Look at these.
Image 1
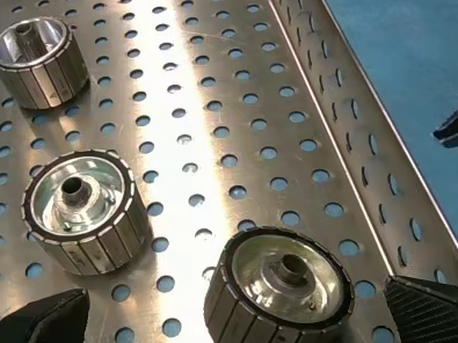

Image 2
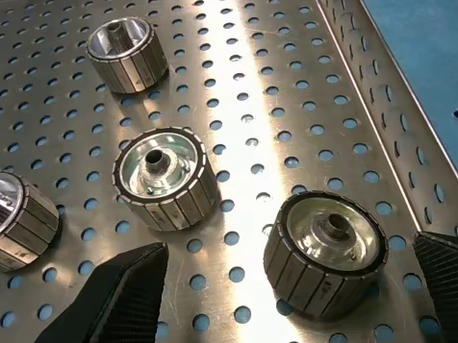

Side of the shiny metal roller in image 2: left.
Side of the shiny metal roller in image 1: left.
